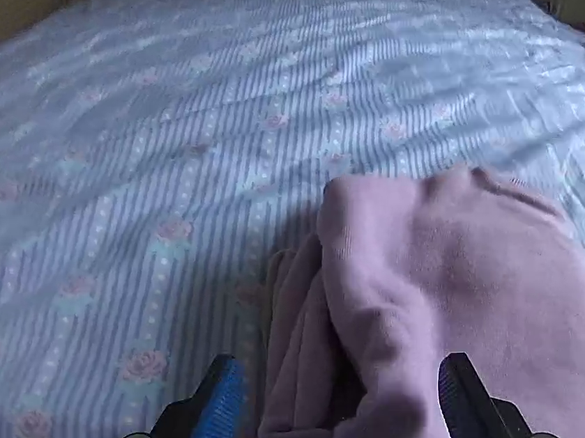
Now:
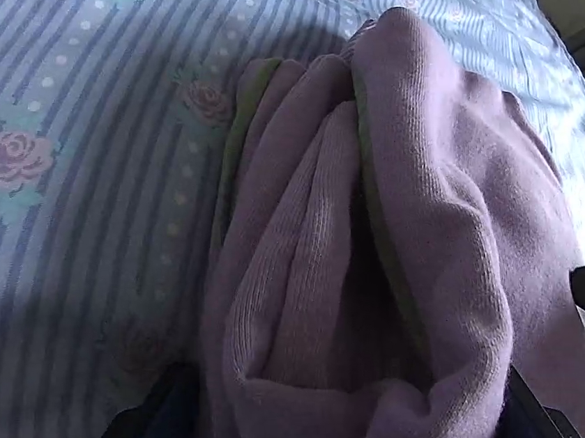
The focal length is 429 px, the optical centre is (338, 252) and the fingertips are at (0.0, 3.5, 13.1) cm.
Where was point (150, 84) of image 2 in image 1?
[211, 299]
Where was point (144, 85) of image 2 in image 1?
[207, 302]
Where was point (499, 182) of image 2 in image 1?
[455, 260]
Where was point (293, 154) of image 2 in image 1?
[294, 310]
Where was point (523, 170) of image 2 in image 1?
[478, 238]
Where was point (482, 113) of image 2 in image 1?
[441, 209]
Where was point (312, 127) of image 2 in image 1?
[304, 288]
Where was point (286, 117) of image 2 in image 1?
[287, 290]
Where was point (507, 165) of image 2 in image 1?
[461, 243]
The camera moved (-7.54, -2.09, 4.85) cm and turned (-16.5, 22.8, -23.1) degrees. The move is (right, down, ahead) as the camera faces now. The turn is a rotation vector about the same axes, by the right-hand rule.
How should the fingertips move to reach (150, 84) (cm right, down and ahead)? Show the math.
Match in image 1: (211, 299)
Lens distortion: too large to triangulate
Depth by eye ~ 11.9 cm
Right of the camera ~ -5.9 cm
Down from the camera ~ -5.3 cm
Offset = (right, down, depth) - fingertips = (-5.9, -5.3, 11.9) - (0.0, 3.5, 13.1) = (-5.9, -8.8, -1.2) cm
Would the fingertips close on that exact spot? no
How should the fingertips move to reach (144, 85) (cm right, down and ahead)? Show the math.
Match in image 1: (207, 302)
Lens distortion: too large to triangulate
Depth by eye ~ 11.7 cm
Right of the camera ~ -6.0 cm
Down from the camera ~ -5.2 cm
Offset = (right, down, depth) - fingertips = (-6.0, -5.2, 11.7) - (0.0, 3.5, 13.1) = (-6.0, -8.7, -1.4) cm
Would the fingertips close on that exact spot? no
